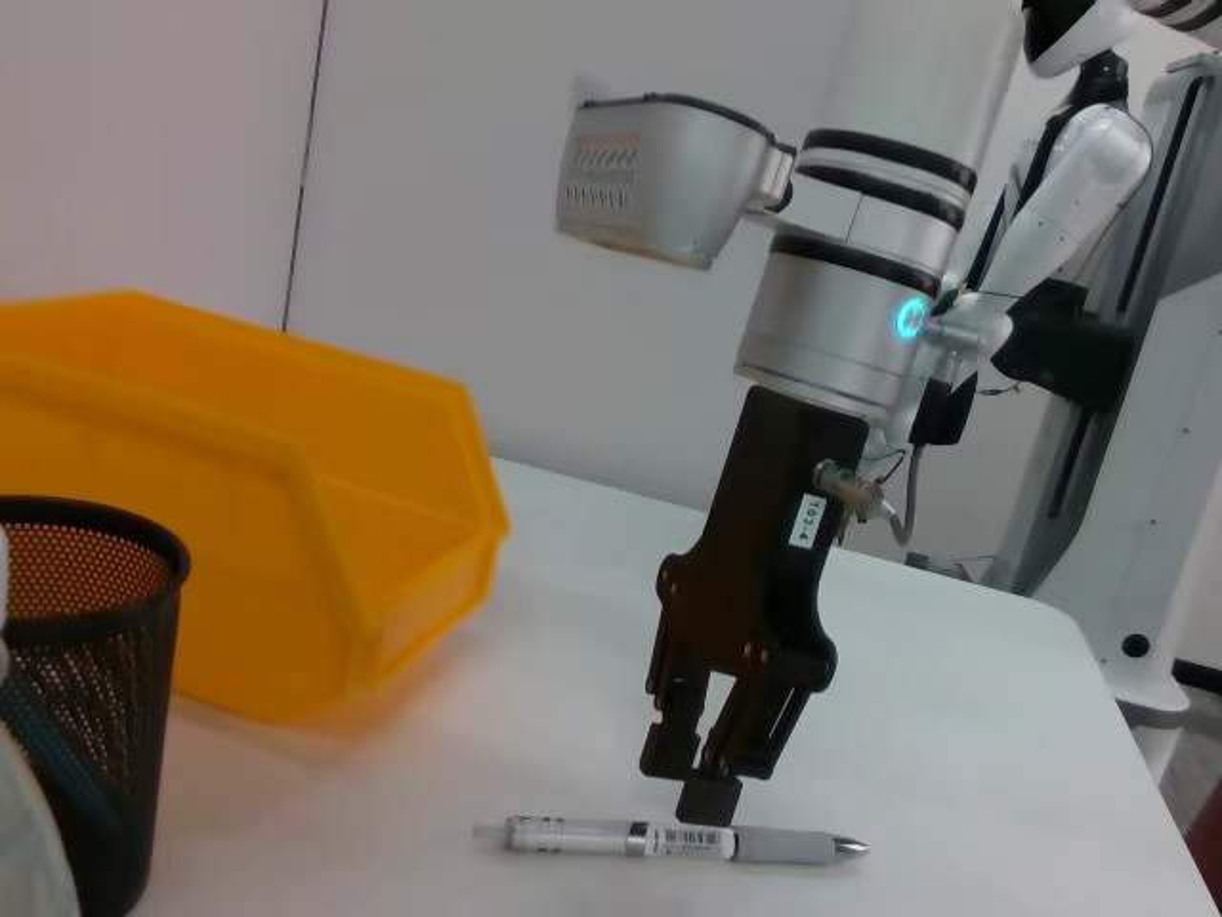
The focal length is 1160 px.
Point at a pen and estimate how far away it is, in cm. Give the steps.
Location: (575, 833)
Endpoints: (474, 832), (867, 850)
Size in pixels = sqrt((867 - 474)^2 + (850 - 832)^2) = 393 px
Actual size: about 15.2 cm
Distance = focal length * actual size / size in pixels = 1160 * 15.2 / 393 = 44.9 cm
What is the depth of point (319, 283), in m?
0.888
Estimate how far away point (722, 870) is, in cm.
41.8
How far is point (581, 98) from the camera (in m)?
0.805
